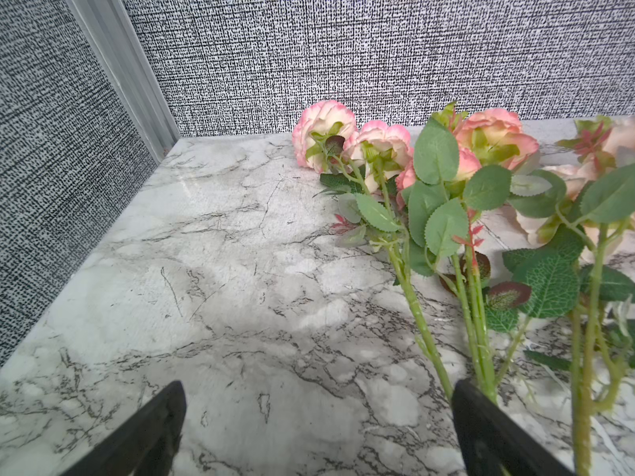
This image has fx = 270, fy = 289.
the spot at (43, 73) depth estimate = 10.9 inches
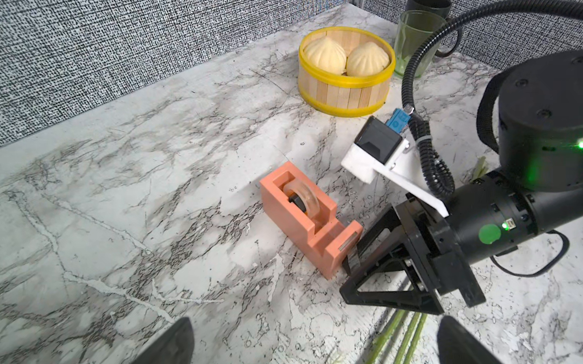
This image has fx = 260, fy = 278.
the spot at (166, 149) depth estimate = 14.8 inches
